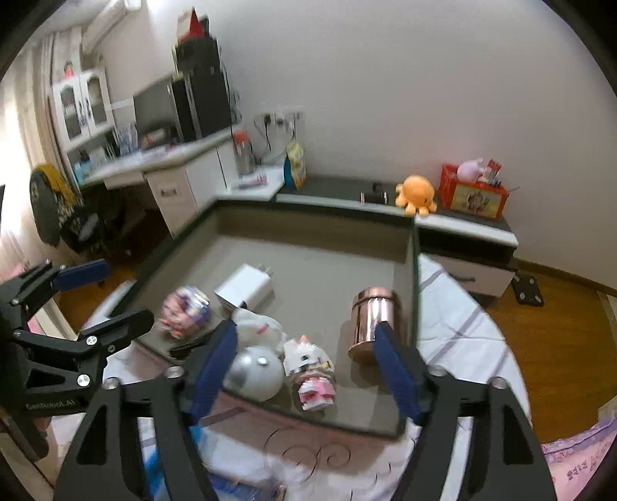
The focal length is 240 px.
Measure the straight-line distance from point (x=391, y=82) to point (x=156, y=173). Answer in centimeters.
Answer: About 117.1 centimeters.
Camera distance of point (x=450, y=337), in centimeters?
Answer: That's 19.1 centimeters.
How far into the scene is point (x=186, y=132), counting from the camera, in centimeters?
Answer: Close to 93.6 centimeters.
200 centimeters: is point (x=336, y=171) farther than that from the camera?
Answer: No.
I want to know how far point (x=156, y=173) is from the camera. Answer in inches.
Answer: The depth is 35.4 inches.
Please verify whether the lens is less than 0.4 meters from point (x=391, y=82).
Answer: No.
